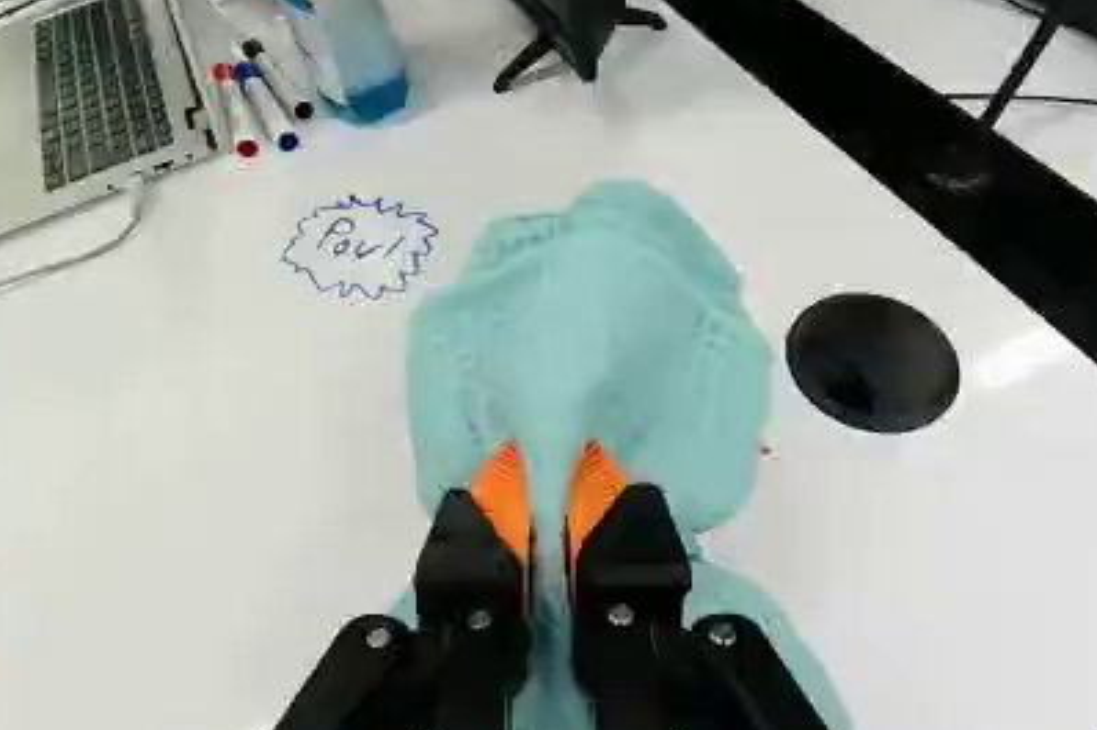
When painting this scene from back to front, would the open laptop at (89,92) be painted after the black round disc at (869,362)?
no
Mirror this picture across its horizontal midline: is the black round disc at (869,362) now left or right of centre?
right
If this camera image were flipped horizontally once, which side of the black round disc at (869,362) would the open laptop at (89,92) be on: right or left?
right
